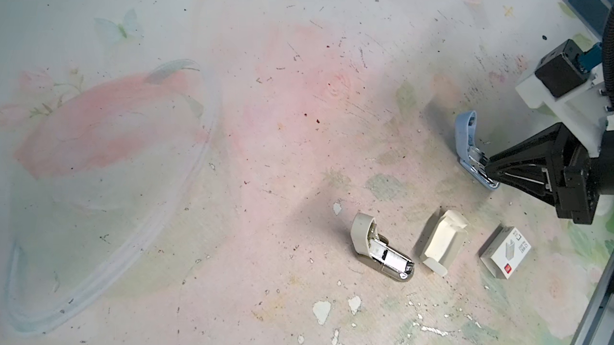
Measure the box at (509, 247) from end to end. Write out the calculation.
Physical span ≈ 5.8 cm
Endpoints: (490, 270), (522, 234)
Span in pixels = sqrt((522 - 490)^2 + (270 - 234)^2) = 48 px
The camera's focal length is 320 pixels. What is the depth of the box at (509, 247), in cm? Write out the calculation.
Distance = focal length * physical span / span in pixels = 320 * 5.8 / 48 = 38.7 cm
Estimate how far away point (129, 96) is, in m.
0.33
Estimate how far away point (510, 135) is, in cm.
44.1
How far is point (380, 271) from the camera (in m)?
0.34
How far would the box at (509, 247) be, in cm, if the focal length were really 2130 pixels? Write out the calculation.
Distance = focal length * physical span / span in pixels = 2130 * 5.8 / 48 = 257.4 cm
